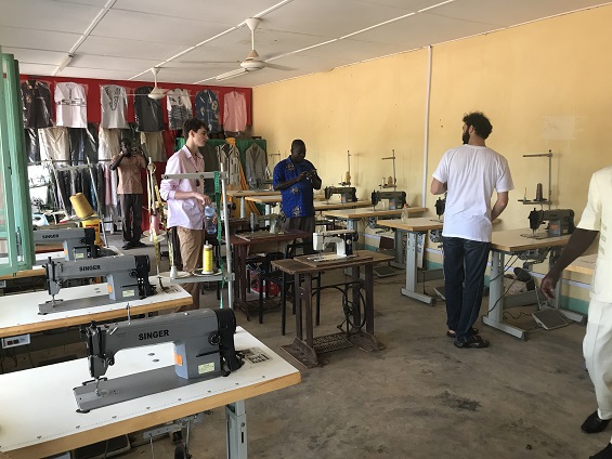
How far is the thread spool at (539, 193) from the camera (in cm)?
469.1
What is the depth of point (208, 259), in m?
2.361
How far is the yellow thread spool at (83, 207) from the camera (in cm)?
478.1
